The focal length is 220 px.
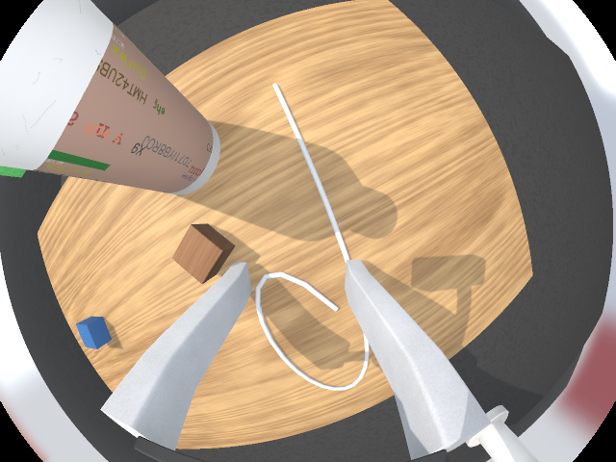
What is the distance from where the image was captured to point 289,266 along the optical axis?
15.1 centimetres

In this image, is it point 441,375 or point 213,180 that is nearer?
point 441,375

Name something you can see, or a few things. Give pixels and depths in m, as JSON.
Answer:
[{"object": "bottle", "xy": [121, 119], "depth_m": 0.049}, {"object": "block", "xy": [202, 251], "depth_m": 0.122}, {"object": "cube", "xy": [93, 332], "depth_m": 0.127}]

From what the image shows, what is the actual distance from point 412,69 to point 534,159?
7.64 inches

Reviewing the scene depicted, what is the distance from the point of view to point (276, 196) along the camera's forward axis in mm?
148

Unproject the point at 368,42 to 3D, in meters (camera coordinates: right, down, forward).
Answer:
(0.055, -0.171, 0.142)

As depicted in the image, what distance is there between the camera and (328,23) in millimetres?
140

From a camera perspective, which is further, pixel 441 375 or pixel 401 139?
pixel 401 139

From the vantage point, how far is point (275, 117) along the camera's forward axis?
144 millimetres

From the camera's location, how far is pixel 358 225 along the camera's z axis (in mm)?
151

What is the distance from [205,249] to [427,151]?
0.177 m

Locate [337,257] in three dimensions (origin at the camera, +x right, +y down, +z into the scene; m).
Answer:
(0.021, 0.019, 0.152)

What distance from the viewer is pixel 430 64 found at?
5.69 inches

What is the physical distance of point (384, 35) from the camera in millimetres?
142

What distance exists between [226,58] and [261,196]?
0.435ft

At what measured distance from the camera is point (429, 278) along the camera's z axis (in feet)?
0.509

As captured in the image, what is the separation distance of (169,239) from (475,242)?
257 mm
